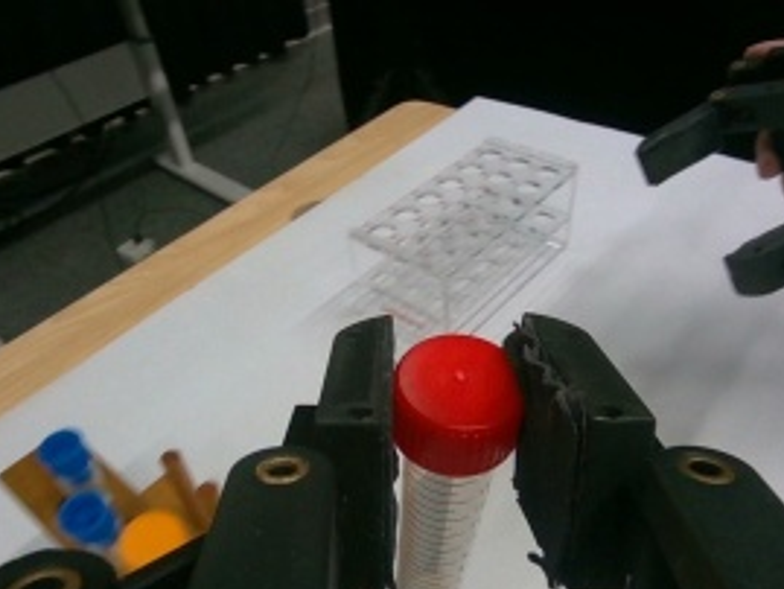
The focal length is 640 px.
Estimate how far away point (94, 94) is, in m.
1.677
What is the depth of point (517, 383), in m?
0.088
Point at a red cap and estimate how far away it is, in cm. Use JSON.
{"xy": [459, 392], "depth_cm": 8.6}
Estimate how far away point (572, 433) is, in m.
0.072
